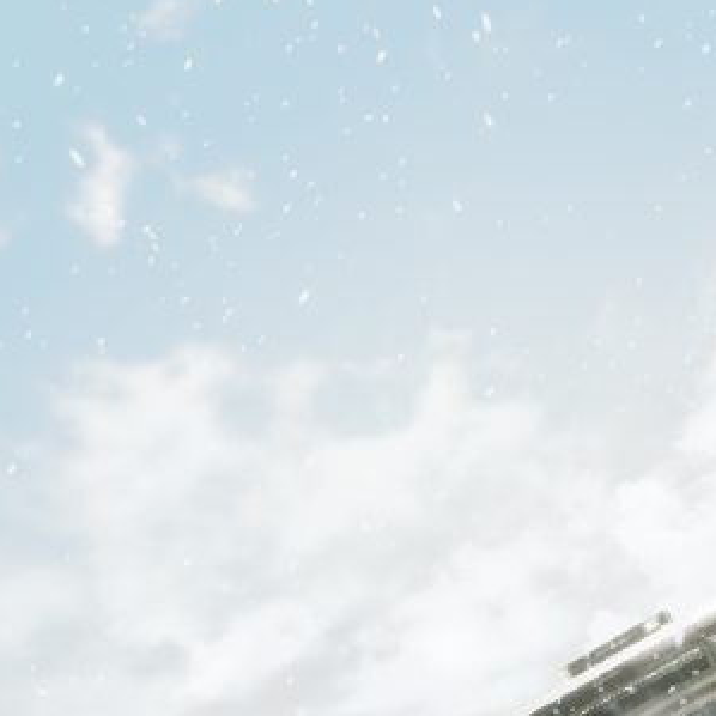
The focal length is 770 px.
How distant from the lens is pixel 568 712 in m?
11.6

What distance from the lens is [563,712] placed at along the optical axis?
38.6ft

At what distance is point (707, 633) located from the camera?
1115 cm

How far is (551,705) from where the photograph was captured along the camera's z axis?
483 inches
